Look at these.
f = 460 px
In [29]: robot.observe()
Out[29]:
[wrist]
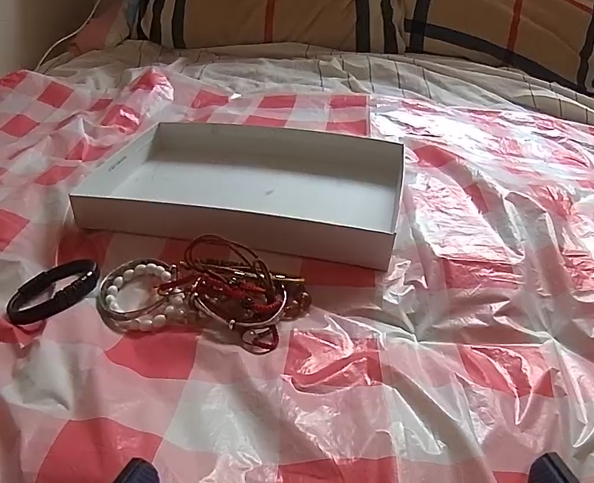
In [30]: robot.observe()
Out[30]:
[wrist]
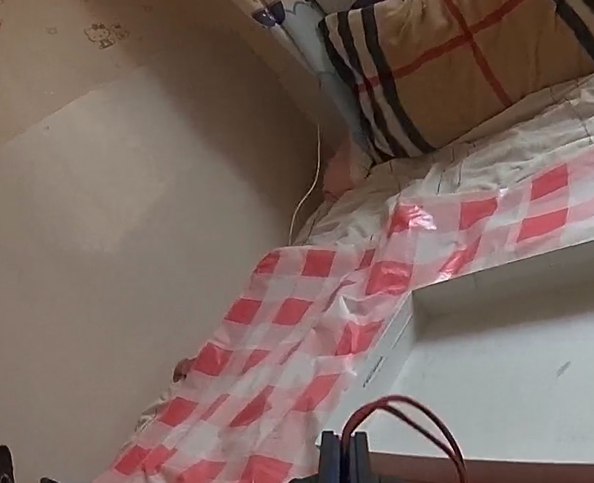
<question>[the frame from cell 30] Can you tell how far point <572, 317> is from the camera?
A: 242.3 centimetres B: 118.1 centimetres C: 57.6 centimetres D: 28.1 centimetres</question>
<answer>D</answer>
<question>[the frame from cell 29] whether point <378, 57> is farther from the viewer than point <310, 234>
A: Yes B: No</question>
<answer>A</answer>
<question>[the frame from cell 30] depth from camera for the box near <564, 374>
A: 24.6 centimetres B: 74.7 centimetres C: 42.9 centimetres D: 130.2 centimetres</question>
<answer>A</answer>
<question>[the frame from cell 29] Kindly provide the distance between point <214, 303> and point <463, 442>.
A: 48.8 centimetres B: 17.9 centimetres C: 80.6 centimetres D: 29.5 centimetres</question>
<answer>B</answer>
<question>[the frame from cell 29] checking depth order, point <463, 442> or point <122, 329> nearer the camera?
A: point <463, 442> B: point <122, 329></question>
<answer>A</answer>
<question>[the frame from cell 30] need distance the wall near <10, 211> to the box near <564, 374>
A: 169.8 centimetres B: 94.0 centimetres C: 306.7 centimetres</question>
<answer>B</answer>
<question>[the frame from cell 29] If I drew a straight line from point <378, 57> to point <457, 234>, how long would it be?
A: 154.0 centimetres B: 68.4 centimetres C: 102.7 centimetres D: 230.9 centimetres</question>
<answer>B</answer>
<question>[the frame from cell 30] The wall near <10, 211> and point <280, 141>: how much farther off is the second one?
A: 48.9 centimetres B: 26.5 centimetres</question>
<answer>A</answer>
